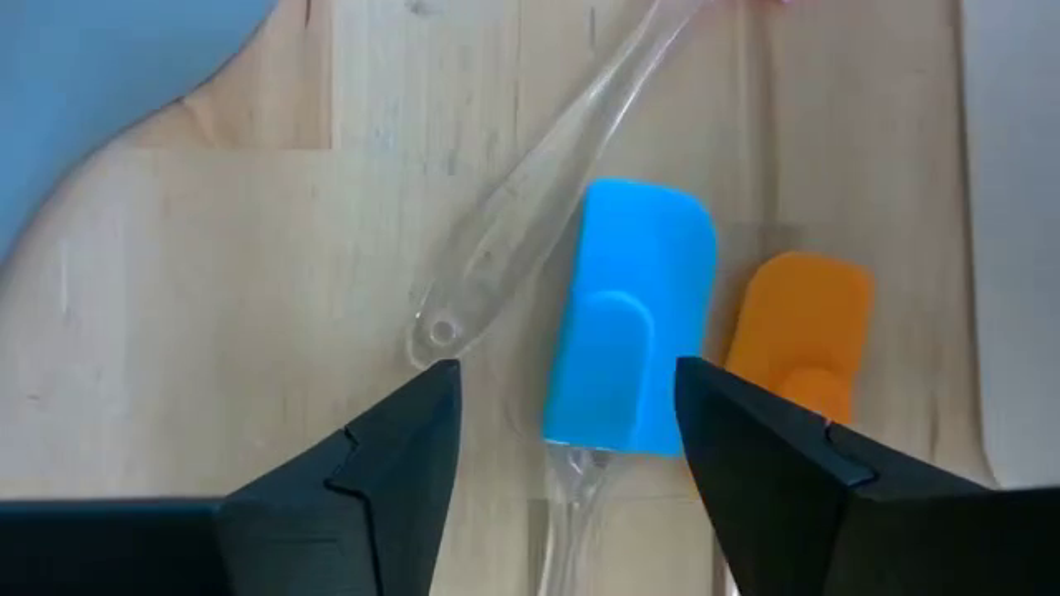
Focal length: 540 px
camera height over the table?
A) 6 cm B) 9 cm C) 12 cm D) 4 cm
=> C
